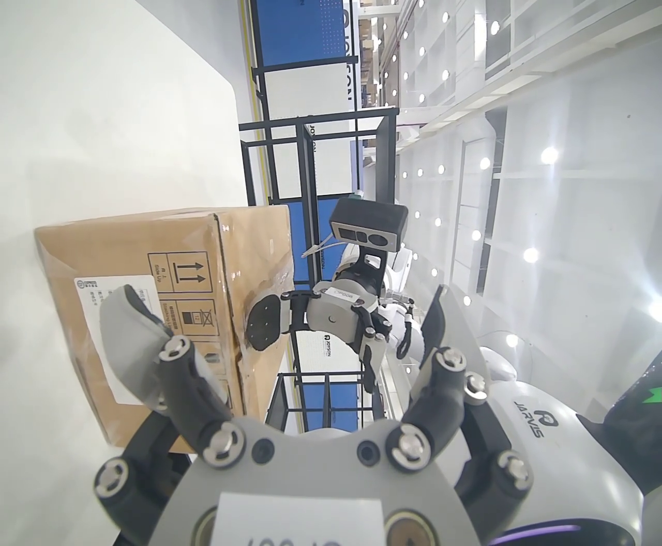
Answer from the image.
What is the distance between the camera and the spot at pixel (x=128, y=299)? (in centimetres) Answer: 8.0
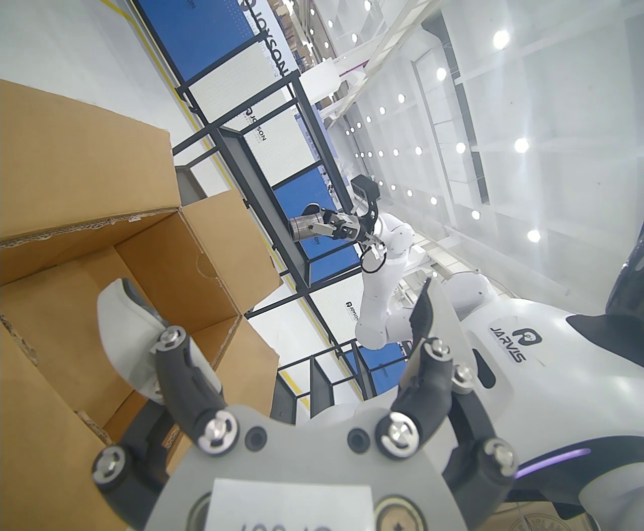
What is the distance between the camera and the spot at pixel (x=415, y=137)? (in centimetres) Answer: 574.1
